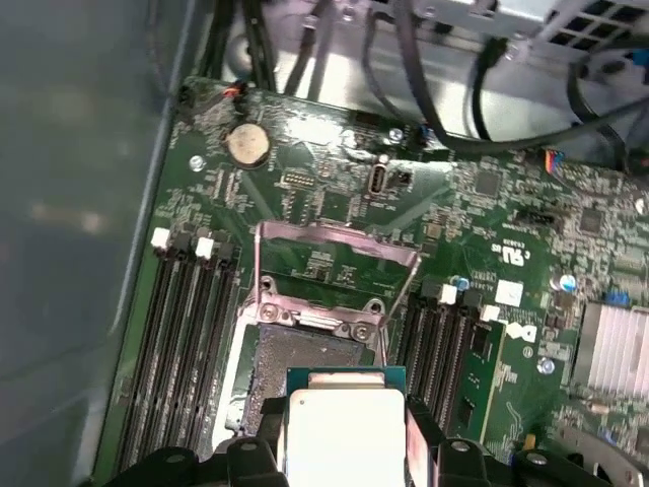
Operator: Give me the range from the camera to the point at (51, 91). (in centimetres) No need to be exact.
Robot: approx. 12 cm
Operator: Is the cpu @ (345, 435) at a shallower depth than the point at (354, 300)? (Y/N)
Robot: Y
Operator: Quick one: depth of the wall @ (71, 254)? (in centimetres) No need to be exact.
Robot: approx. 14 cm
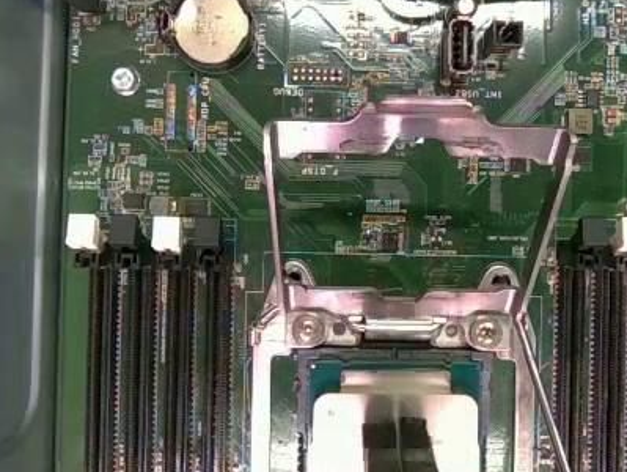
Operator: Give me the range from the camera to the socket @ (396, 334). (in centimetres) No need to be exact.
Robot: approx. 16 cm
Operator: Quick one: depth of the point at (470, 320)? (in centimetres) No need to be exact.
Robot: approx. 16 cm
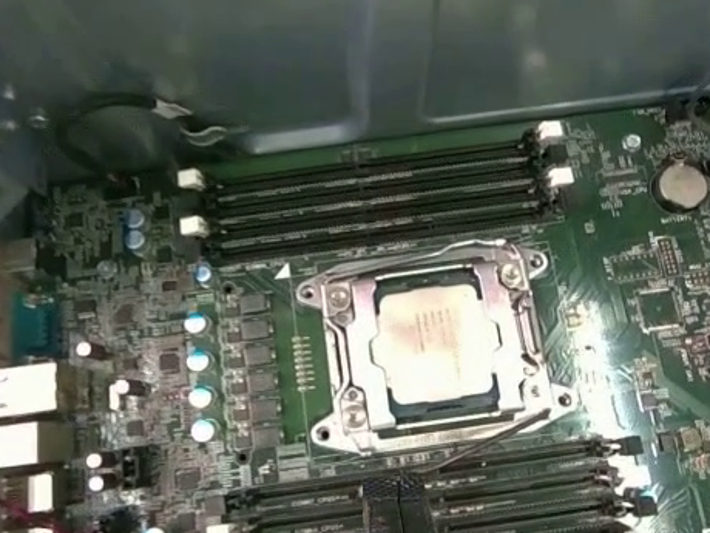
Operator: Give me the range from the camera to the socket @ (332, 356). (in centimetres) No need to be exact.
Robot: approx. 24 cm
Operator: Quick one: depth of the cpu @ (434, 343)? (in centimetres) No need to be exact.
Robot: approx. 24 cm
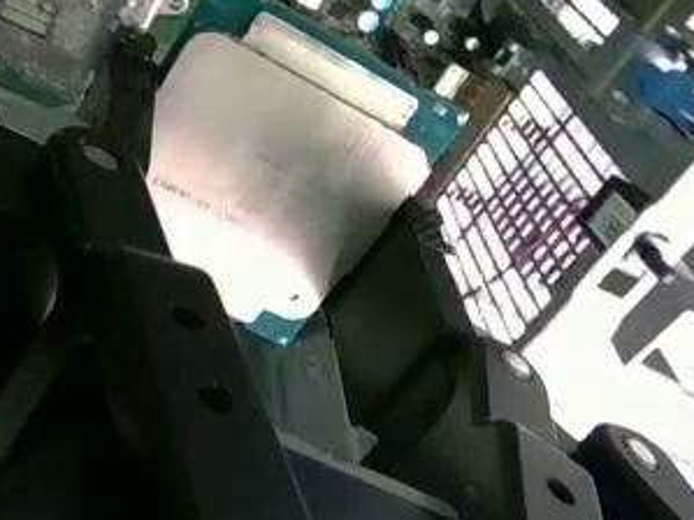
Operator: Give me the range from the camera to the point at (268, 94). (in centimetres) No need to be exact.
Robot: approx. 14 cm
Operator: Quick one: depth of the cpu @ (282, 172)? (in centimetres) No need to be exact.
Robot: approx. 14 cm
